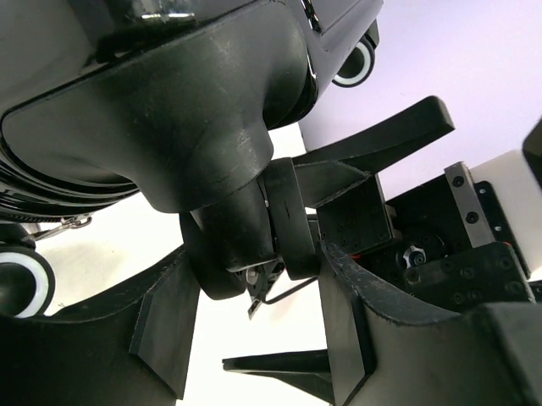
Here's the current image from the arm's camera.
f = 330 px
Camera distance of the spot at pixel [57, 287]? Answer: The spot at pixel [57, 287] sits 26.0 cm from the camera.
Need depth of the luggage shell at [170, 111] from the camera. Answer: The luggage shell at [170, 111] appears at a camera distance of 8.1 cm.
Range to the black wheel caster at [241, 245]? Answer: Relative to the camera, the black wheel caster at [241, 245] sits at a depth of 11.7 cm.
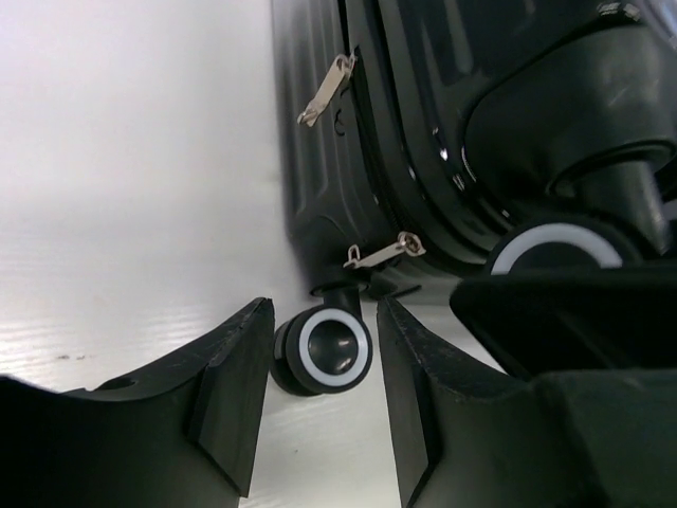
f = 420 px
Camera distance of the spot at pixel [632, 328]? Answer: The spot at pixel [632, 328] sits 8.6 cm from the camera.
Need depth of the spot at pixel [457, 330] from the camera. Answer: The spot at pixel [457, 330] appears at a camera distance of 38.4 cm.
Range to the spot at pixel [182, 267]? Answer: Relative to the camera, the spot at pixel [182, 267] sits at a depth of 26.2 cm.
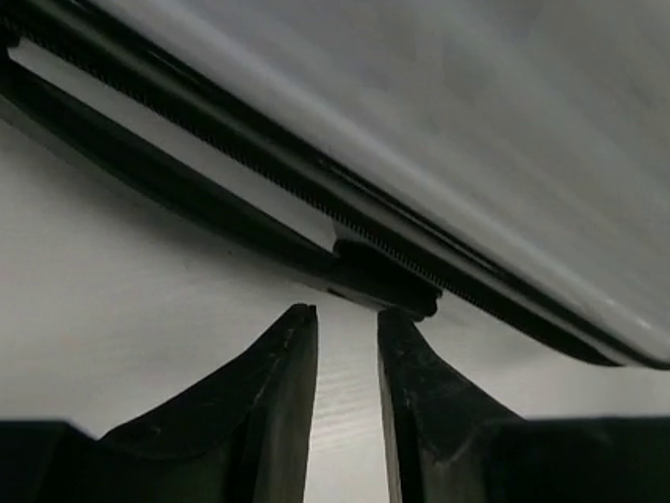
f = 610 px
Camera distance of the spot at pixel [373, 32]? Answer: The spot at pixel [373, 32] sits 11.6 cm from the camera.
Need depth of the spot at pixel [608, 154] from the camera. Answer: The spot at pixel [608, 154] appears at a camera distance of 12.8 cm.
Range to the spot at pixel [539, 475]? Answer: Relative to the camera, the spot at pixel [539, 475] sits at a depth of 3.2 cm.
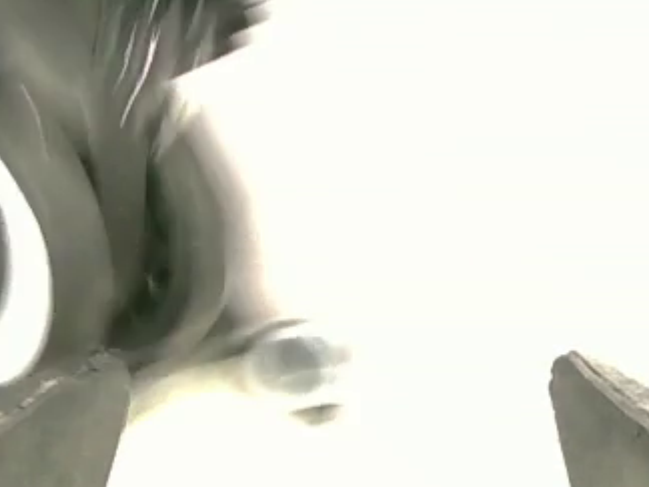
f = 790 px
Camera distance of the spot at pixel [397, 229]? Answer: The spot at pixel [397, 229] sits 49.1 cm from the camera.
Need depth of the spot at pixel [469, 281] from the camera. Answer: The spot at pixel [469, 281] appears at a camera distance of 48.1 cm.
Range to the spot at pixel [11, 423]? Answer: Relative to the camera, the spot at pixel [11, 423] sits at a depth of 10.6 cm.
